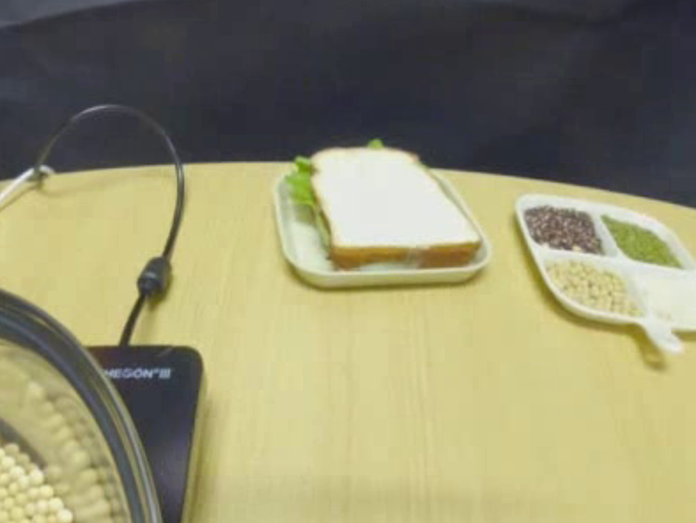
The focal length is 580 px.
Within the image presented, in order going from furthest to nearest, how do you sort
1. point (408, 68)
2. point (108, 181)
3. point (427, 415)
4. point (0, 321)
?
point (408, 68), point (108, 181), point (427, 415), point (0, 321)

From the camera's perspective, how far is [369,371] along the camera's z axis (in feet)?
1.131

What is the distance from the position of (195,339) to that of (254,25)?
40.6cm

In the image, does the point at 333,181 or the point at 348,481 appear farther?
the point at 333,181

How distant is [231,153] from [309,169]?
20.7 centimetres

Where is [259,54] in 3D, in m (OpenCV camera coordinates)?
(-0.080, -0.261, 0.585)

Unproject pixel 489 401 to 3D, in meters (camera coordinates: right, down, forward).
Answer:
(0.088, 0.090, 0.331)

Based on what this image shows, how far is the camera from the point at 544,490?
28.0 cm

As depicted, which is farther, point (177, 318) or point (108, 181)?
point (108, 181)

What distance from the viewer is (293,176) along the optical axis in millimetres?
466

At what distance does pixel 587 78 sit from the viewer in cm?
61.0

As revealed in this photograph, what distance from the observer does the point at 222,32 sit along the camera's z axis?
0.565 m

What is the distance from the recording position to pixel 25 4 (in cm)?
49.9

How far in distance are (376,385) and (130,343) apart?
0.158 meters

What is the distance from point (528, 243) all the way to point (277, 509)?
11.88 inches

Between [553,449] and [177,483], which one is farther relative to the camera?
[553,449]

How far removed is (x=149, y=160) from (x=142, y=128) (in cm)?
4.4

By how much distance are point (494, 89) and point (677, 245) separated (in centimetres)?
27.8

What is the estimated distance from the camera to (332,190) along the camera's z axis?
17.42 inches

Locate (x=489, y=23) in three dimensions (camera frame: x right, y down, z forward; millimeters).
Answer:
(167, -306, 573)

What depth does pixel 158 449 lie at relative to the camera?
229 millimetres

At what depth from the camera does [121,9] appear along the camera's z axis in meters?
0.530

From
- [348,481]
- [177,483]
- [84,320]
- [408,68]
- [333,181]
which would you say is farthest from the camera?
[408,68]
